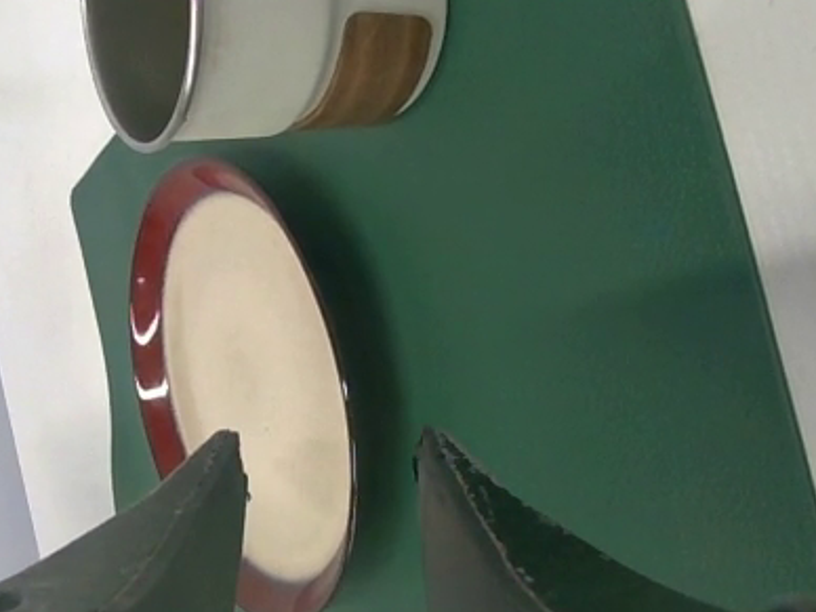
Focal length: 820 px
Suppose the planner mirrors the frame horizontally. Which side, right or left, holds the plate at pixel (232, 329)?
right

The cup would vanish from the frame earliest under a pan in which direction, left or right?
right

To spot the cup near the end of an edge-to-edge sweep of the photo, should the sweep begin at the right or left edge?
right

